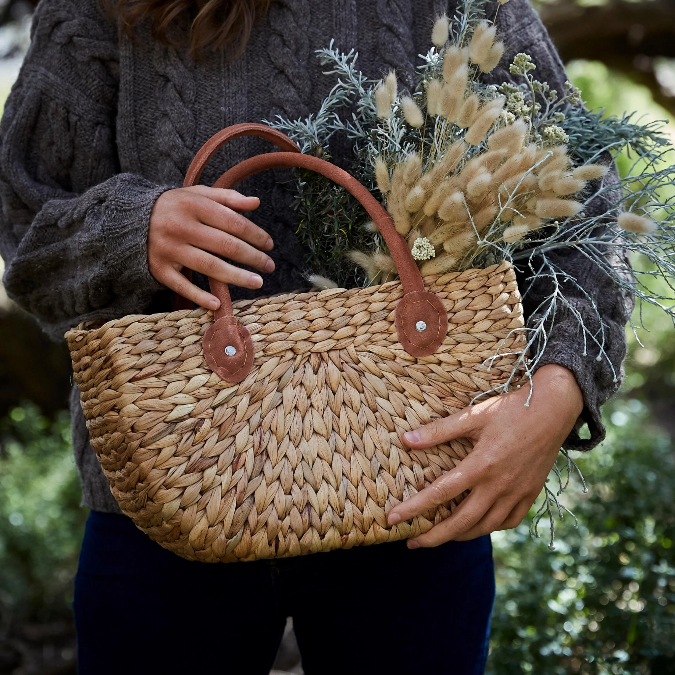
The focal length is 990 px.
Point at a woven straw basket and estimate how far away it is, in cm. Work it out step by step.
Position in the image: (292, 397)
Endpoints: (103, 465), (522, 316)
Apparent span = sqrt((522 - 103)**2 + (465 - 316)**2) = 445 px
True span ~ 33.0 cm
Depth = focal length * true span / apparent span = 990 * 33.0 / 445 = 73.4 cm
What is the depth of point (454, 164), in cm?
73.0
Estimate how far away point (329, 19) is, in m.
0.871
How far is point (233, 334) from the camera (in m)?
0.737
